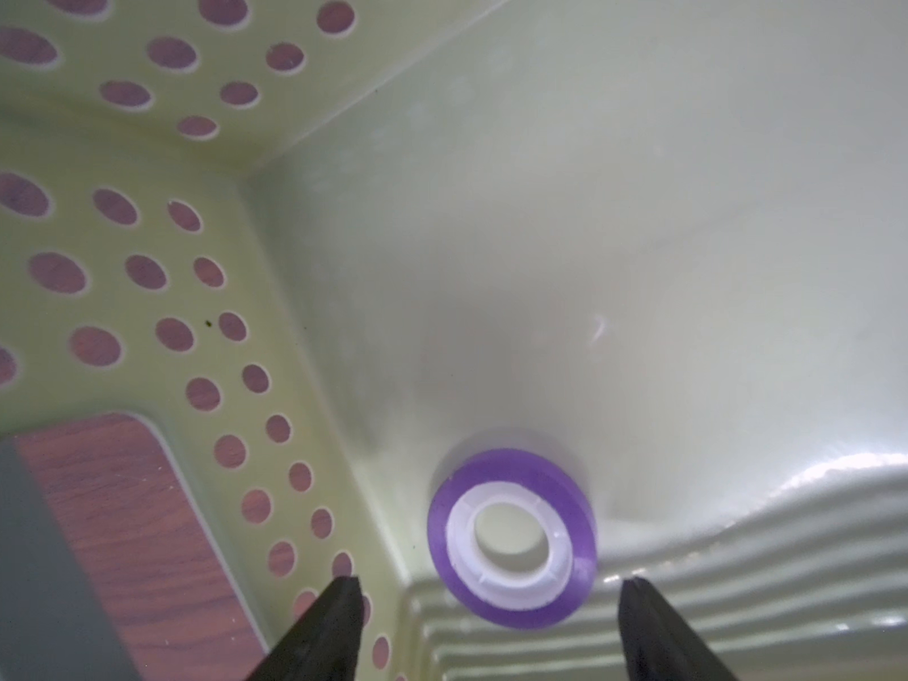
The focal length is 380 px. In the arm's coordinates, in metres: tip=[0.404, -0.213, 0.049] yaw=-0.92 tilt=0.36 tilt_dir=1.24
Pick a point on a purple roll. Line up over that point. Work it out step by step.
Purple roll: pixel (513, 536)
Where the gripper would land: (510, 519)
Offset right in the picture ≈ 0.001 m
Offset up in the picture ≈ -0.006 m
Picture right, in the arm's axes = (cos(yaw), sin(yaw)) = (cos(-0.92), sin(-0.92)) = (0.606, -0.796)
Picture up, in the arm's axes = (-sin(yaw), cos(yaw)) = (0.796, 0.606)
Move = offset right * picture right + offset up * picture up = 0.001 * (0.606, -0.796) + (-0.006) * (0.796, 0.606) = (-0.004, -0.004) m
New position = tip + move = (0.404, -0.213) + (-0.004, -0.004) = (0.400, -0.217) m
Length of the move = sqrt((-0.004)^2 + (-0.004)^2) = 0.006 m
Lined up to begin with (within 0.02 m)? 0.006 < 0.02, so yes
